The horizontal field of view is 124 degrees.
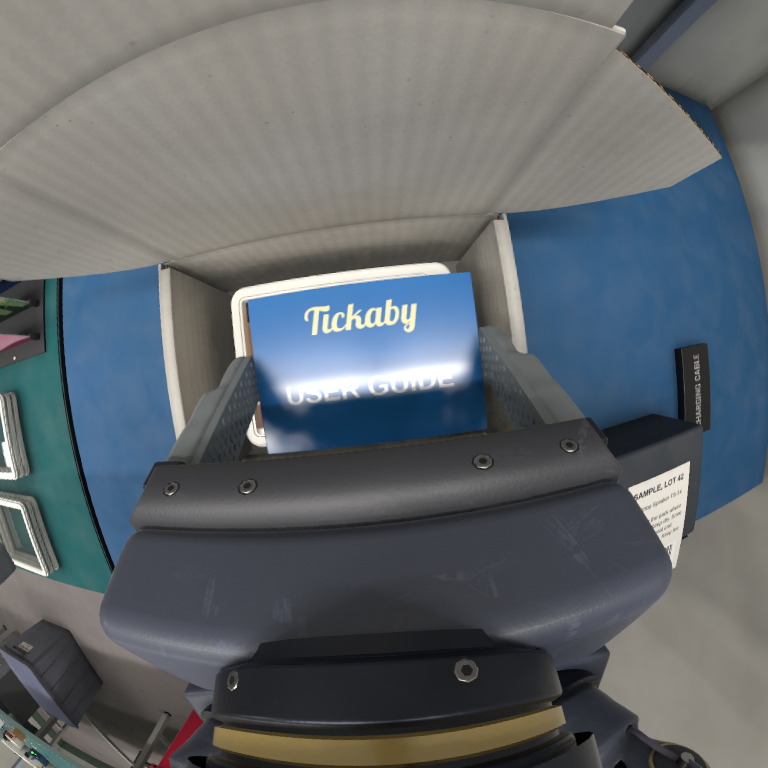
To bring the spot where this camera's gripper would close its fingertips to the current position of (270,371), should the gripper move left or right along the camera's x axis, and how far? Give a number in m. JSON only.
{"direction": "left", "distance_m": 0.044}

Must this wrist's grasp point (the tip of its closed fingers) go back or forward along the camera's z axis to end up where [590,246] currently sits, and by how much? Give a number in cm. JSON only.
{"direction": "forward", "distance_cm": 11.8}

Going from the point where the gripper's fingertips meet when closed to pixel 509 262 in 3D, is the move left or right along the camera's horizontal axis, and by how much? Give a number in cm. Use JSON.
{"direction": "right", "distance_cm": 7.8}

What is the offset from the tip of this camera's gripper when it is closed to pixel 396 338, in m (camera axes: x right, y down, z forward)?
(0.014, -0.009, -0.005)

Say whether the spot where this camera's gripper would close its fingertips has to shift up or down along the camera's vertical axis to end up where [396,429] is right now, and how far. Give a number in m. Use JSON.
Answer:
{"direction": "down", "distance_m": 0.032}

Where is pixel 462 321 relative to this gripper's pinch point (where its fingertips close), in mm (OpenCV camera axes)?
(44, -17, -5)

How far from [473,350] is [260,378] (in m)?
0.099

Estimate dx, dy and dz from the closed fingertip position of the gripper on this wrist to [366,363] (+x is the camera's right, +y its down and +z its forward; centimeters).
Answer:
(0.0, 0.2, -0.4)

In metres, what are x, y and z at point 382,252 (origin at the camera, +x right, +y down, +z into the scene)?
(-0.001, -0.092, 0.237)

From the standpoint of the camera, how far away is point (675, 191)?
277 millimetres

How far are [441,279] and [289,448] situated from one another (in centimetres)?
10.5

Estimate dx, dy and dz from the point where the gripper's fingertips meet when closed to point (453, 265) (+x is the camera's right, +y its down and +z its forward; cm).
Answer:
(6.5, -8.6, 11.5)

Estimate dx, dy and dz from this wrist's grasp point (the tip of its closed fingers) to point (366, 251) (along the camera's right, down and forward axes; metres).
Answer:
(-0.004, -0.078, 0.067)

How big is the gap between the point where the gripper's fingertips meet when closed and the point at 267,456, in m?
0.159

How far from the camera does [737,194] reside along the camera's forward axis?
0.277 metres

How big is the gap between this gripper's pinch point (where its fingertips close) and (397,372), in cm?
1.6

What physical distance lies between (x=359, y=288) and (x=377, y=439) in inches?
2.72

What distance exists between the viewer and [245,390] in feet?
0.470

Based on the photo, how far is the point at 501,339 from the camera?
5.65 inches

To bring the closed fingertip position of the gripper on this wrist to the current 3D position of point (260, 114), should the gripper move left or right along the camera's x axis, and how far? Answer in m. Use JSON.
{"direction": "left", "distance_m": 0.028}
